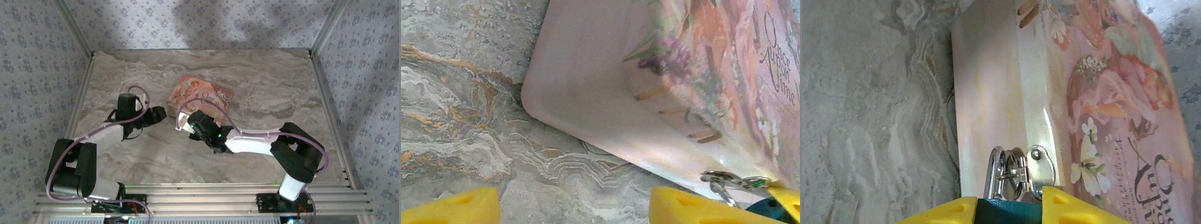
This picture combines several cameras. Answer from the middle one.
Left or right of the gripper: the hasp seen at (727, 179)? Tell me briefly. The hasp seen at (727, 179)? right.
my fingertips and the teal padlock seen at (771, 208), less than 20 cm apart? Yes
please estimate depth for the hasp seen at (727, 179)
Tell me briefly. I'd say 15.8 cm.
